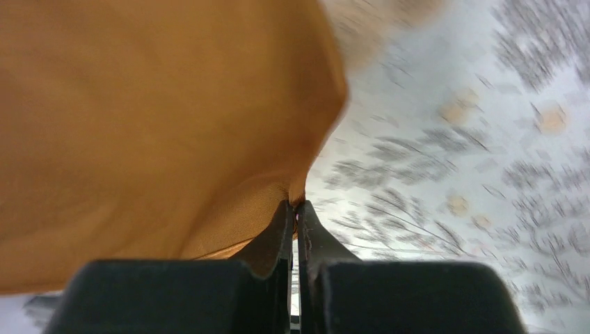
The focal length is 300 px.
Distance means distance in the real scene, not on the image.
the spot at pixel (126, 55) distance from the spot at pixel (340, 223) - 0.198 m.
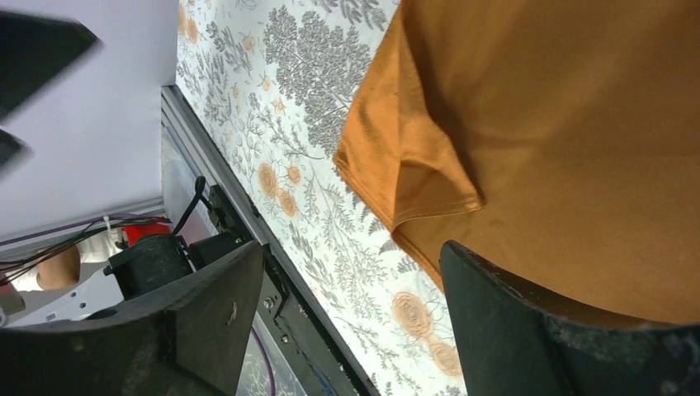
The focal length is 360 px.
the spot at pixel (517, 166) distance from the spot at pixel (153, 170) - 0.703 m.
